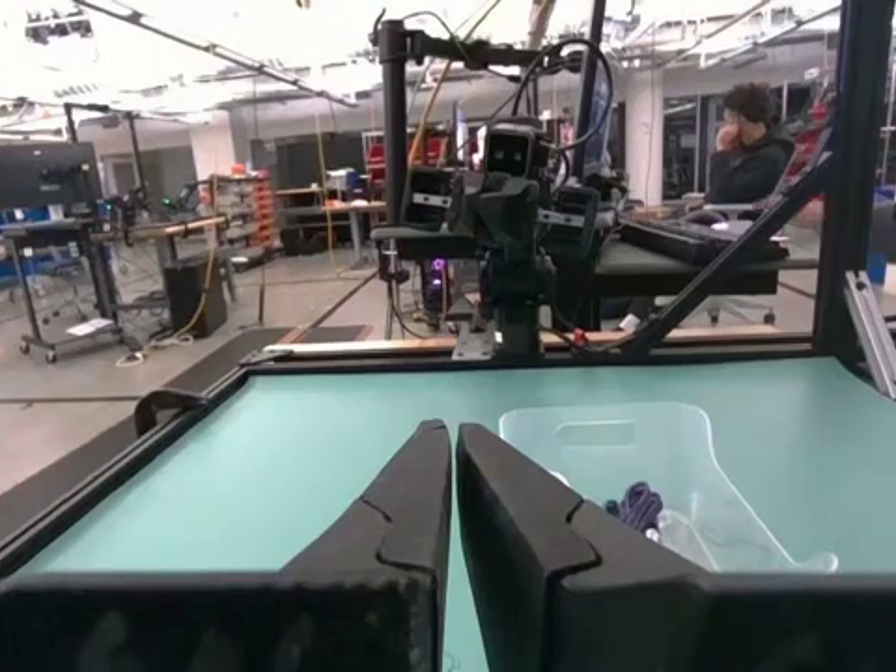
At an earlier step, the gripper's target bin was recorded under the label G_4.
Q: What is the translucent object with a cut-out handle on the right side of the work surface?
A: It is a clear plastic bin.
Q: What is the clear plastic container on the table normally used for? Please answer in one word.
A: Storage
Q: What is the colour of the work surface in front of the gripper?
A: The work surface is a pale green-teal colour.
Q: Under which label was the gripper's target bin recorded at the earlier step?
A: The target bin was recorded under the label G_4.
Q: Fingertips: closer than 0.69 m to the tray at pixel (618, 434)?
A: yes
